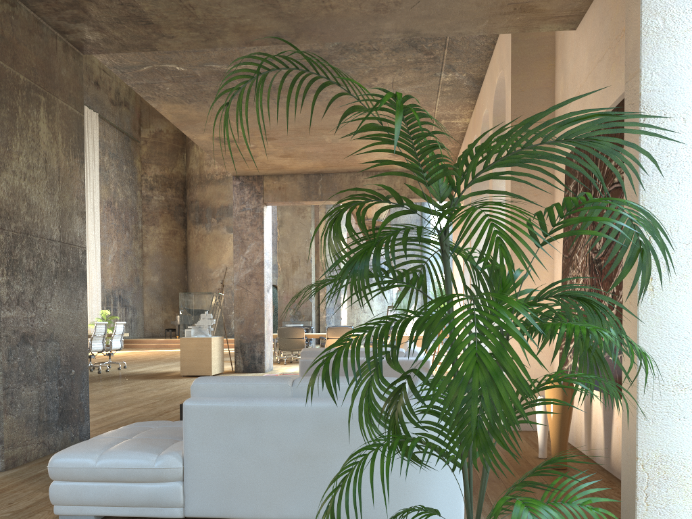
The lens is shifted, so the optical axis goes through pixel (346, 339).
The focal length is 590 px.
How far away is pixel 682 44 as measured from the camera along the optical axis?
7.92 feet

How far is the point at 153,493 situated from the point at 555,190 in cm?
421

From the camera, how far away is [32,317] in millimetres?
4315

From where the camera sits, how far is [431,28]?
4.59 m

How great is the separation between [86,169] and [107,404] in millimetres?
16530

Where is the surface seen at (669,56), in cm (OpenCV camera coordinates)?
(132, -115, 242)

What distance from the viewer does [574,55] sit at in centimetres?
468

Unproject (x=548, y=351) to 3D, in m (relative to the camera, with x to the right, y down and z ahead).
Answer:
(1.82, 0.11, 5.34)

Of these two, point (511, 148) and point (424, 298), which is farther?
point (424, 298)

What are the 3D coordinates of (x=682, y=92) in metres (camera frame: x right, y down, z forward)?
(1.37, -1.01, 2.42)

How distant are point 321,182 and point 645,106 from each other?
9.39 m

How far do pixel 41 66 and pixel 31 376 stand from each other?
2.31 m

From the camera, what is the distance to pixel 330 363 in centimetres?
612

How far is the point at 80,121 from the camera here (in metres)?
4.96

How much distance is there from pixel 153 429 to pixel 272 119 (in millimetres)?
6077

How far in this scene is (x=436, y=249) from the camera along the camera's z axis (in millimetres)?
44150

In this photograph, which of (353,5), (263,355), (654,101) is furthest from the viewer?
(263,355)

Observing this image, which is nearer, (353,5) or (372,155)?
(353,5)

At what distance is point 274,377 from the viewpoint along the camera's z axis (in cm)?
302

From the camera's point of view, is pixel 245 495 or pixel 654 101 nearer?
pixel 654 101

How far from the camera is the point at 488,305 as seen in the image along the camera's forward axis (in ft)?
6.42

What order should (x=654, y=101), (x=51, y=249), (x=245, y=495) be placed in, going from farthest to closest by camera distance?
(x=51, y=249)
(x=245, y=495)
(x=654, y=101)

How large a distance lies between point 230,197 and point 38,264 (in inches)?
856
